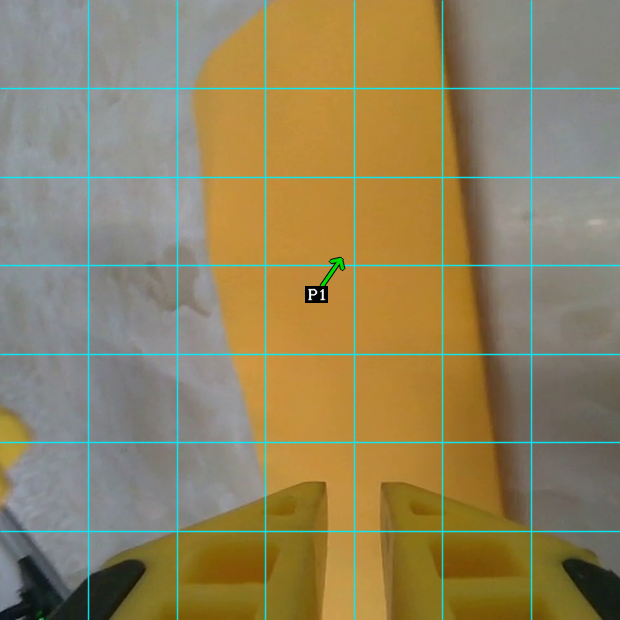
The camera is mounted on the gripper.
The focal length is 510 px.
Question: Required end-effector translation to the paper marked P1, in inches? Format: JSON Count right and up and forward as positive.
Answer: {"right_in": -0.1, "up_in": 1.1, "forward_in": 2.3}

